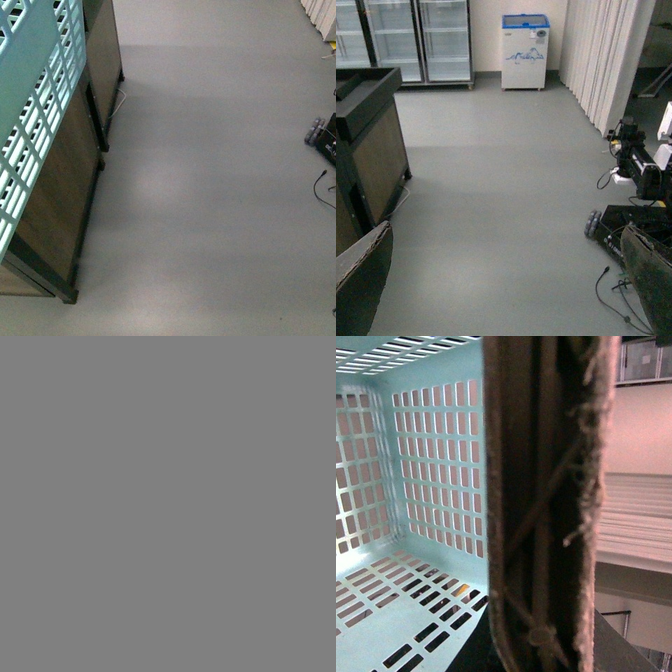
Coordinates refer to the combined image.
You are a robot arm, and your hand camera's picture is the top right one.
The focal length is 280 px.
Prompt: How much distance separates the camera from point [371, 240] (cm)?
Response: 8.3

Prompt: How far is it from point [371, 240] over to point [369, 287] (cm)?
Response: 1.4

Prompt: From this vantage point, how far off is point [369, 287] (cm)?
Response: 7.9

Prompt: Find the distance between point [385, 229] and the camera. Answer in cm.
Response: 8.9

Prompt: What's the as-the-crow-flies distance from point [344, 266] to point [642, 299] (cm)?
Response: 9.1

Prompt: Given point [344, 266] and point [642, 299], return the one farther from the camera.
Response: point [642, 299]

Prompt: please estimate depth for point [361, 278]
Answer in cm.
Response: 7.5

